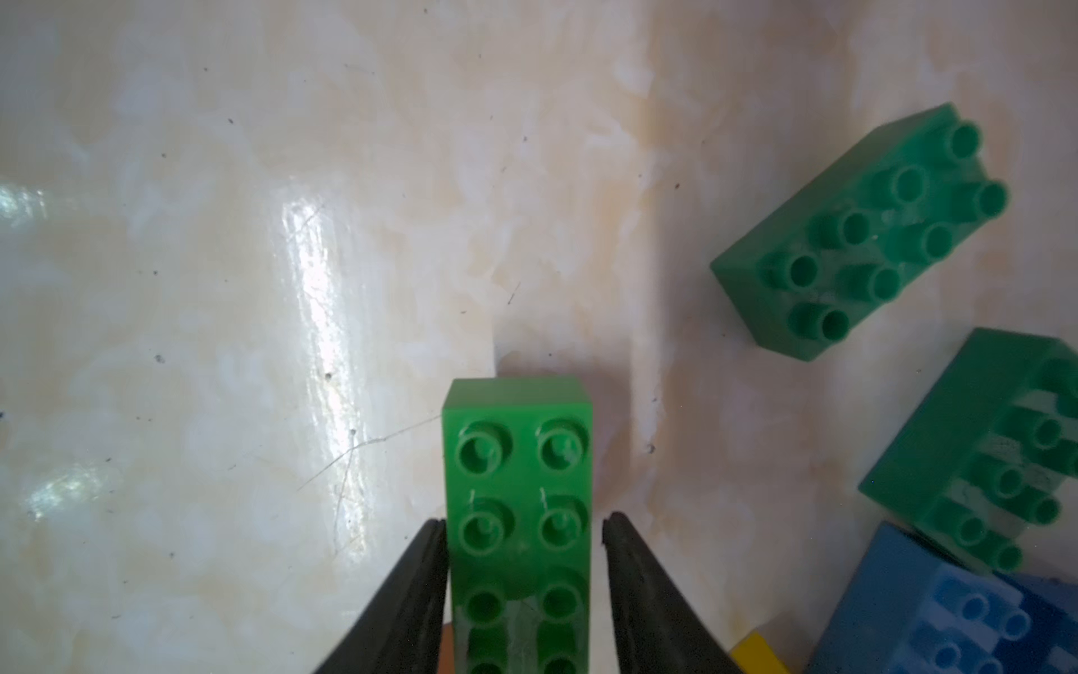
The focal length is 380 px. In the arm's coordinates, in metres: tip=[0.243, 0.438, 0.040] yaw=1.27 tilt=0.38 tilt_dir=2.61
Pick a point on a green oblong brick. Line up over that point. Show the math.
Green oblong brick: at (516, 466)
Where the gripper would land: (529, 543)
Gap right in the image: about -0.004 m
Gap up in the image: about 0.025 m
Image right, in the arm's axes = (cos(yaw), sin(yaw)) = (cos(1.27), sin(1.27)) = (0.296, 0.955)
Image up, in the arm's axes = (-sin(yaw), cos(yaw)) = (-0.955, 0.296)
Move = gap right * image right + gap up * image up = -0.004 * (0.296, 0.955) + 0.025 * (-0.955, 0.296) = (-0.025, 0.004) m
Goal = tip + move = (0.243, 0.438) + (-0.025, 0.004) = (0.218, 0.442) m
Length of the move = sqrt((-0.025)^2 + 0.004^2) = 0.025 m
Lined up before moving (within 0.02 m)? 0.025 >= 0.02, so no
